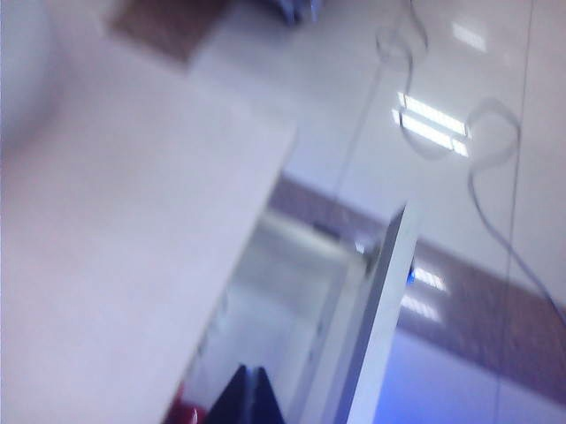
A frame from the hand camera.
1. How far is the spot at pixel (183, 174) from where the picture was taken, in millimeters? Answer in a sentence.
The spot at pixel (183, 174) is at a depth of 333 millimeters.
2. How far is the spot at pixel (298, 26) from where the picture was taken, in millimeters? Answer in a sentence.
The spot at pixel (298, 26) is at a depth of 1585 millimeters.
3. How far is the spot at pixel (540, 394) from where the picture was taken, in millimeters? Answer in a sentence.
The spot at pixel (540, 394) is at a depth of 1155 millimeters.
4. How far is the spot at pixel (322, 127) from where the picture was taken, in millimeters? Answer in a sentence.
The spot at pixel (322, 127) is at a depth of 1405 millimeters.
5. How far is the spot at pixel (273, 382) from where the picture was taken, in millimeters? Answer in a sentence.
The spot at pixel (273, 382) is at a depth of 434 millimeters.
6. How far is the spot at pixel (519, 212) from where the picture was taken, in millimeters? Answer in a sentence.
The spot at pixel (519, 212) is at a depth of 1438 millimeters.
